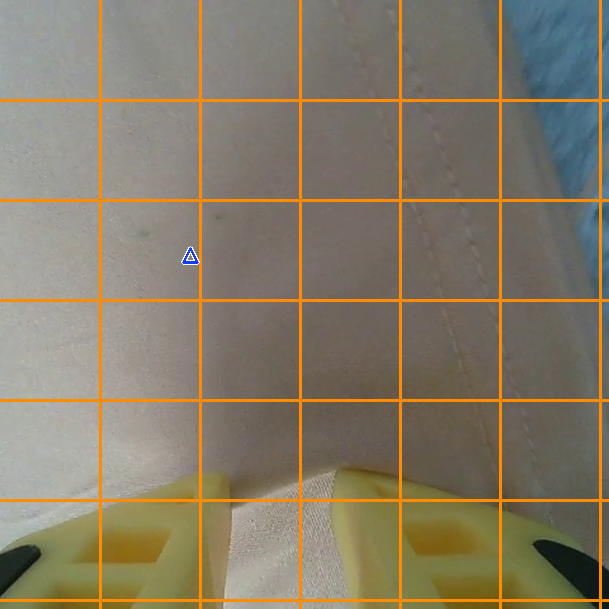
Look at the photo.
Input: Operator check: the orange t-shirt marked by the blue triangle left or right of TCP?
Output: Left
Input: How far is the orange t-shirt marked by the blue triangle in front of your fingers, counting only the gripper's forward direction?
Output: ~1.2 cm
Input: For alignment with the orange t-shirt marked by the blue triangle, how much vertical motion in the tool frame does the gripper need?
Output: 4.3 cm up
